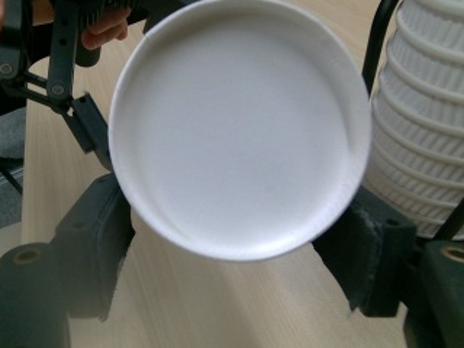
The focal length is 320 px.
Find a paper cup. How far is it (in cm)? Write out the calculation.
Location: (239, 129)
Opposite edges: (109, 130), (370, 130)
Size in the image = 370 - 109 = 261 px
Actual size: about 5.9 cm
Depth = focal length * actual size / size in the image = 320 * 5.9 / 261 = 7.2 cm
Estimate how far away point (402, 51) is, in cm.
13.3
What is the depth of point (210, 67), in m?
0.073
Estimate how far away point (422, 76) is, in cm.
12.6
